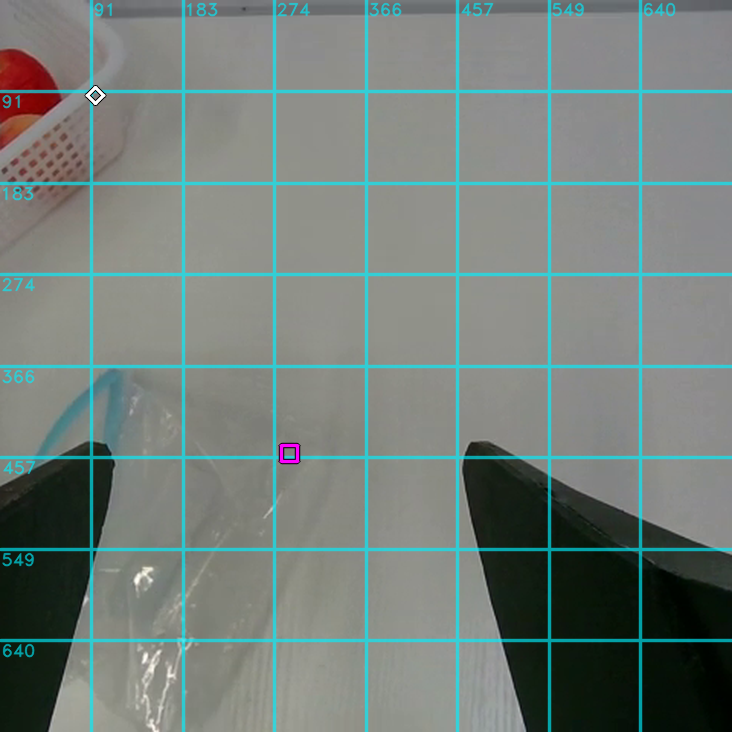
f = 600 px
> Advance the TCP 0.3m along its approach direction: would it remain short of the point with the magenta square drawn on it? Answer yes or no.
No
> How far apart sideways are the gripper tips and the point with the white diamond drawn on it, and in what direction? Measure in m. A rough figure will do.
Left by 0.15m
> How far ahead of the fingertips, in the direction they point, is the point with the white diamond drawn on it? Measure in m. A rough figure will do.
Approximately 0.37m
